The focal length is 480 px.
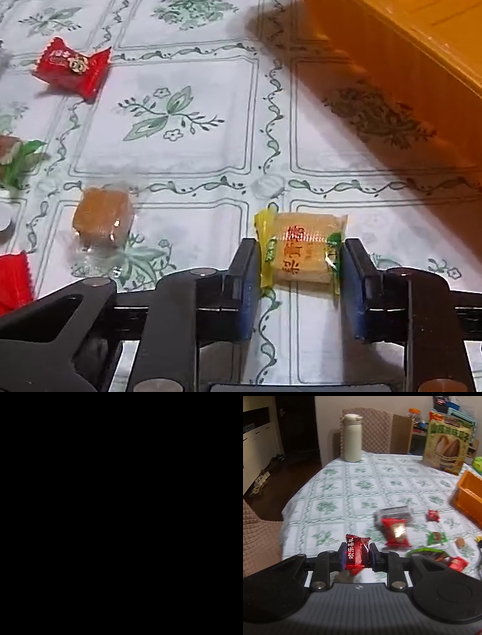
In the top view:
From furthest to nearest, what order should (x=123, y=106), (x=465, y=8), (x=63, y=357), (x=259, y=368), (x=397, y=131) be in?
1. (x=465, y=8)
2. (x=123, y=106)
3. (x=397, y=131)
4. (x=259, y=368)
5. (x=63, y=357)

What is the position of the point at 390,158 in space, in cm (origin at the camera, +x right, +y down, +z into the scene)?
(6.4, -1.6, 20.0)

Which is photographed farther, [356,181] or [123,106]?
[123,106]

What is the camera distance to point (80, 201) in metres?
0.191

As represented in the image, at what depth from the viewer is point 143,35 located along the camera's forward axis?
26.8 cm

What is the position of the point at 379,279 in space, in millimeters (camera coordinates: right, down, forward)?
(29, 18, 100)

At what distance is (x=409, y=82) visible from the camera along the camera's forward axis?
0.188 meters

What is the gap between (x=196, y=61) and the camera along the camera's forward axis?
248mm

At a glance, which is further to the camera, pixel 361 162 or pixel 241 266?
pixel 361 162

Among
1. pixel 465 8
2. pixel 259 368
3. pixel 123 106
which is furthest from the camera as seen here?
pixel 465 8

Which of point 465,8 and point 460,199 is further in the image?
point 465,8

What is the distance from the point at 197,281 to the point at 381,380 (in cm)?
8.6

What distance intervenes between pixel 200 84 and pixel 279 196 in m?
0.079

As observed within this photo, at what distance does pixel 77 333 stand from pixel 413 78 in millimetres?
161

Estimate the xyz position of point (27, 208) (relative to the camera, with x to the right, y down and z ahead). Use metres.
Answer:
(-0.096, 0.008, 0.205)

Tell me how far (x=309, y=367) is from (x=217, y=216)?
69 mm

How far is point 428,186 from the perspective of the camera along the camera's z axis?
189 millimetres

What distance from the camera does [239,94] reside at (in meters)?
0.231

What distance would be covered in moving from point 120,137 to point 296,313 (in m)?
0.117

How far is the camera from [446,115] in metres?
0.179

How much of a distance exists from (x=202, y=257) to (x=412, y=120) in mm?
112

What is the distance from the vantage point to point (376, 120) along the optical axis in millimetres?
212

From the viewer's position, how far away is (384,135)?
207mm
